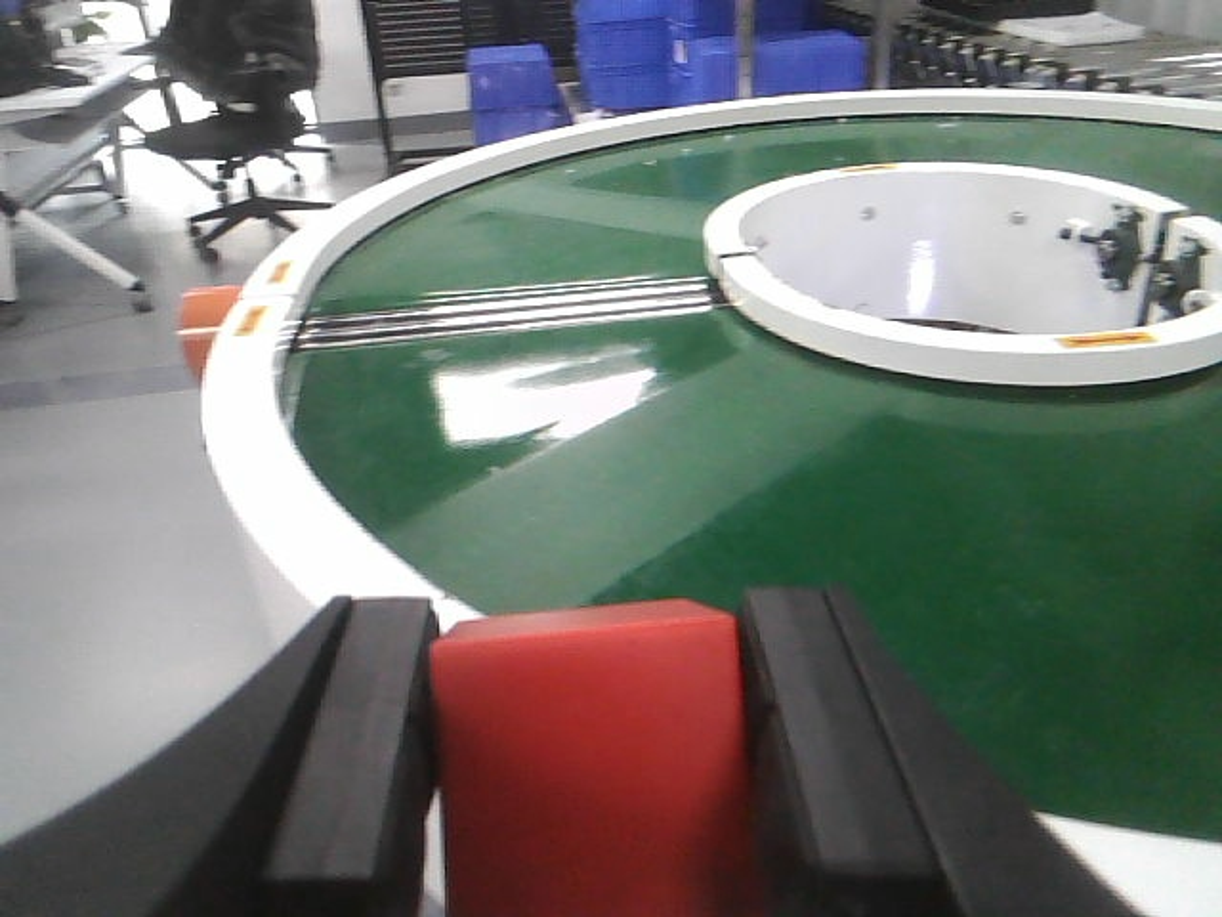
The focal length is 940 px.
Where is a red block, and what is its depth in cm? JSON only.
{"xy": [592, 734], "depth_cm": 10.8}
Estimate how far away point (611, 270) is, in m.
1.179
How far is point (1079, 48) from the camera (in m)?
2.476
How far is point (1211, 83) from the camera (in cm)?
206.3
